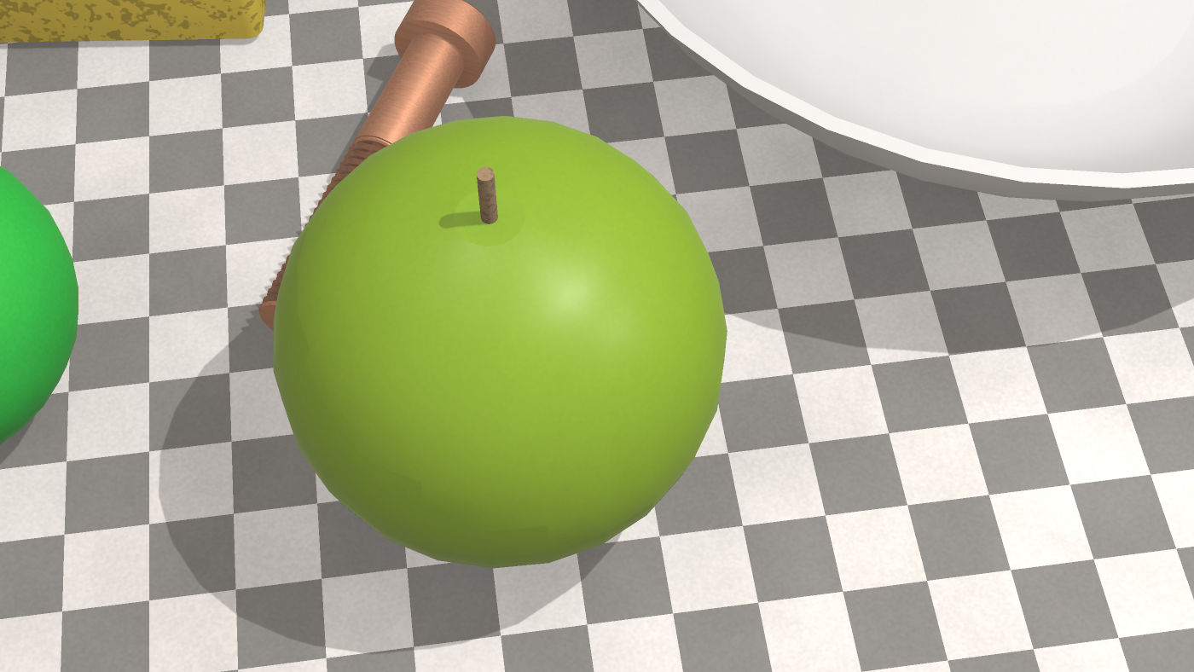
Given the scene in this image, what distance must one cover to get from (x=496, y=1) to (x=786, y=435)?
0.386 ft

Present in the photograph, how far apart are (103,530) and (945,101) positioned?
17.9 centimetres

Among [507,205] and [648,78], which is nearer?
[507,205]

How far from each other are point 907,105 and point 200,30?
0.469 ft

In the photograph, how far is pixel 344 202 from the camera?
0.271 meters

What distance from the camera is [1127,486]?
0.311 metres

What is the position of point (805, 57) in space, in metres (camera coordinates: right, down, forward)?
(0.042, -0.056, 0.357)

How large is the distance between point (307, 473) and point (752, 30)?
125mm

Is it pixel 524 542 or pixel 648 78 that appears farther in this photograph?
pixel 648 78

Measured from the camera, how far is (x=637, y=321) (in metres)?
0.260

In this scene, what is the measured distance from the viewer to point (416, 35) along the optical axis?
1.150ft

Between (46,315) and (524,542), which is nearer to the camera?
(524,542)

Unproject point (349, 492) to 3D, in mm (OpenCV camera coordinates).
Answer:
(-38, 24, 272)

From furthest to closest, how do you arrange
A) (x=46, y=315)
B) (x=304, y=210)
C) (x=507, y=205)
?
(x=304, y=210)
(x=46, y=315)
(x=507, y=205)

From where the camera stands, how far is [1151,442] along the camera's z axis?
0.315 metres

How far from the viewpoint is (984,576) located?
0.301 meters

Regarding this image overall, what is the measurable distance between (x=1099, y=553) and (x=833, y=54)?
115mm

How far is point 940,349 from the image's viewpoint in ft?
1.070

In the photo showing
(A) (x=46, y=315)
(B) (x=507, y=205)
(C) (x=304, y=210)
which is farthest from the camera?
(C) (x=304, y=210)

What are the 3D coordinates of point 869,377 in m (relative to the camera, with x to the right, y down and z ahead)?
(0.049, 0.007, 0.323)

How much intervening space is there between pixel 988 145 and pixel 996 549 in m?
0.084

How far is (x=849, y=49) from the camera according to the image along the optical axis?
36.0 centimetres

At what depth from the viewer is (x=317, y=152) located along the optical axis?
352mm
